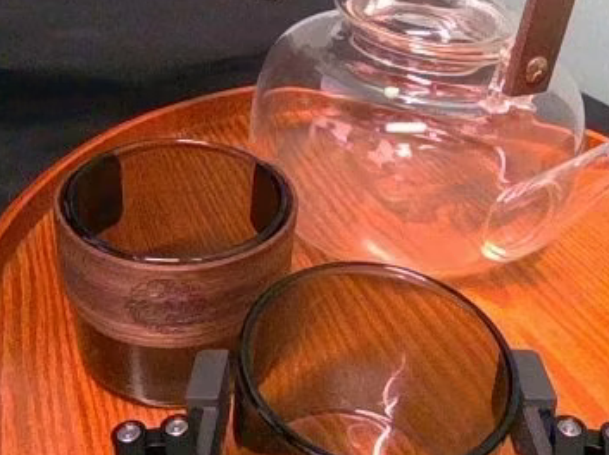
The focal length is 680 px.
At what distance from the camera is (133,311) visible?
0.188 m

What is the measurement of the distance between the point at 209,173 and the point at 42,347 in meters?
0.079

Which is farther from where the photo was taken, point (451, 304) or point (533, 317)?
point (533, 317)

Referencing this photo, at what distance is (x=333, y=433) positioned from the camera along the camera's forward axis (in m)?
0.200

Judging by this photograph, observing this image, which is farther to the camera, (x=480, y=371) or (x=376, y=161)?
(x=376, y=161)

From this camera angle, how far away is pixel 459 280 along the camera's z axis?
0.280 meters

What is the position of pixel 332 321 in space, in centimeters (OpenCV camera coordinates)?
(0.8, 2.6, 19.2)

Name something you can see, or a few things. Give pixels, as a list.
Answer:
- glass (375, 330)

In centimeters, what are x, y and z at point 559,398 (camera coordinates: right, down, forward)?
(8.8, 5.9, 23.4)

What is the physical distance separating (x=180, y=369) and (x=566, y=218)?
14.0cm

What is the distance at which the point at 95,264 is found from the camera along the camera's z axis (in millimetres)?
184

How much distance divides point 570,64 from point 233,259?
39.0cm

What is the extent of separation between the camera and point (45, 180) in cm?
29.0

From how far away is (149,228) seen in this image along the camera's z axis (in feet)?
0.817

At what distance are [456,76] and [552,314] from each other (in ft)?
0.338

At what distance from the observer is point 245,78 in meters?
0.430

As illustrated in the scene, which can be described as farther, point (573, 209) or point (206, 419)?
point (573, 209)

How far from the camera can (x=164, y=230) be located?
0.828 feet
